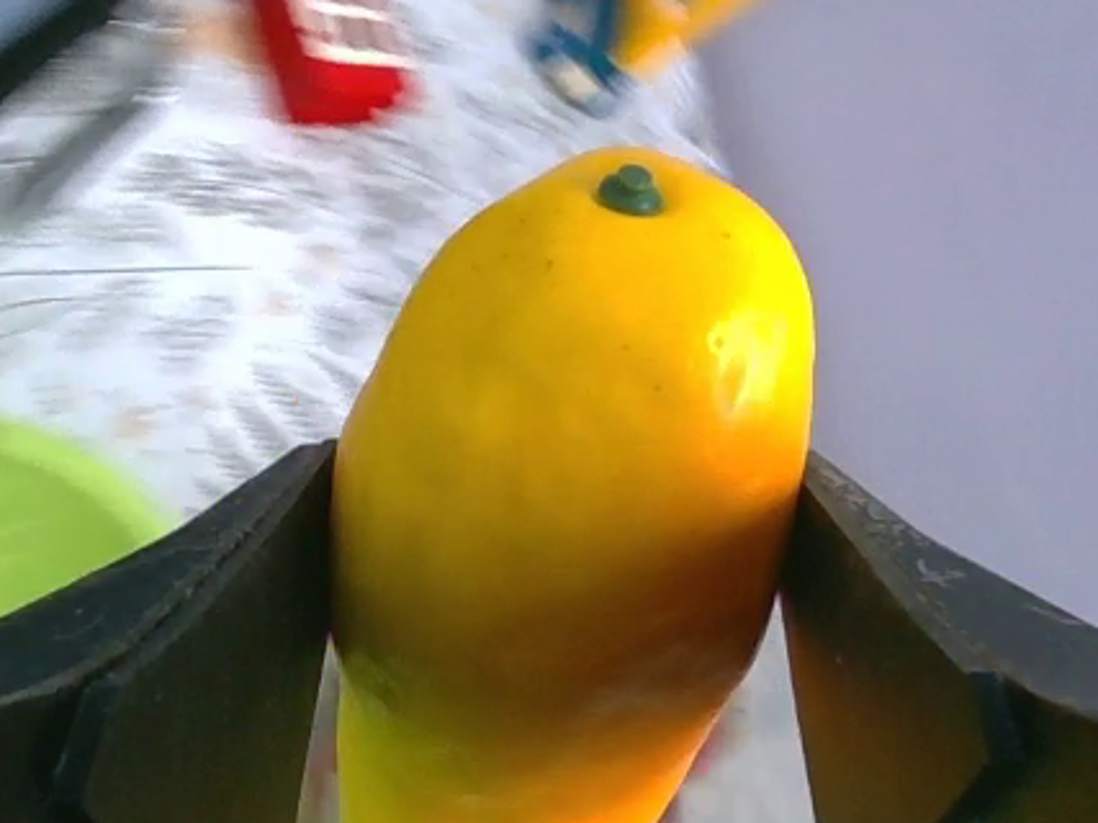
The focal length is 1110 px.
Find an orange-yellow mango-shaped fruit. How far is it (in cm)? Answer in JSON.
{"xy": [569, 528], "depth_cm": 11.3}
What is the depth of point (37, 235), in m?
0.378
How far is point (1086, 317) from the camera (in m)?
0.737
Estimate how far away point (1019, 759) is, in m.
0.068
